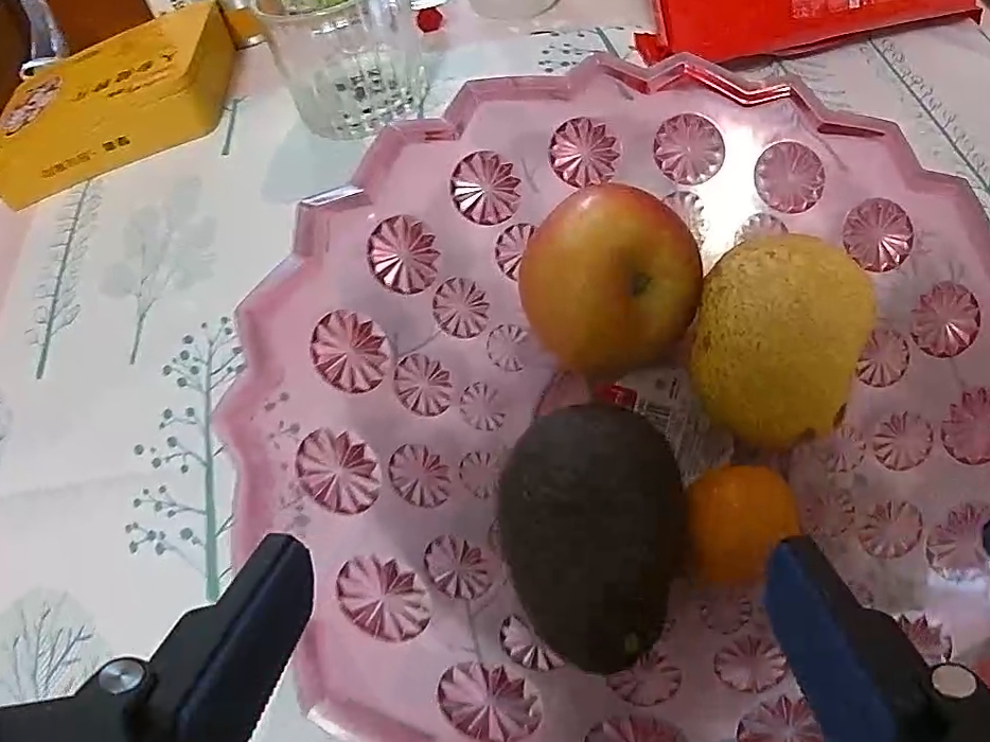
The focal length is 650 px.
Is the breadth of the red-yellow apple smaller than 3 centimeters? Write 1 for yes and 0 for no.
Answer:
0
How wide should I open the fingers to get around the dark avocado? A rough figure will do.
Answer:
5 centimeters
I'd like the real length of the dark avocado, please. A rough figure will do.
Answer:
8 centimeters
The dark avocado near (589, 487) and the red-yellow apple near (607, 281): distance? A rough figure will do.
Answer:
7 centimeters
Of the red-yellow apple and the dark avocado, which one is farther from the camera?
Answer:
the red-yellow apple
